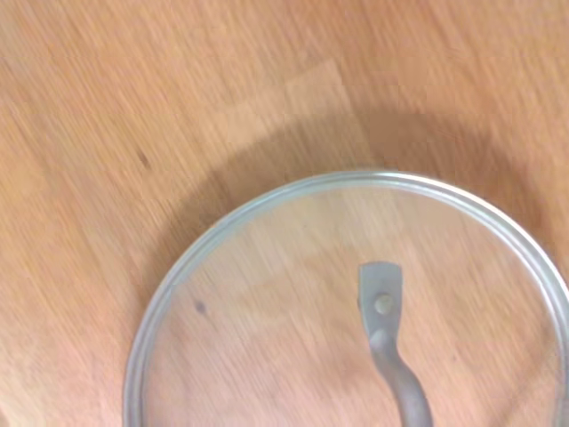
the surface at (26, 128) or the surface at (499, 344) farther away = the surface at (499, 344)
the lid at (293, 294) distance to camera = 18.9 centimeters
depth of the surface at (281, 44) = 17.7 centimeters
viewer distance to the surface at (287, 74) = 17.8 centimeters
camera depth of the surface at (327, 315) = 19.2 centimeters
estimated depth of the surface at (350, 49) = 18.1 centimeters
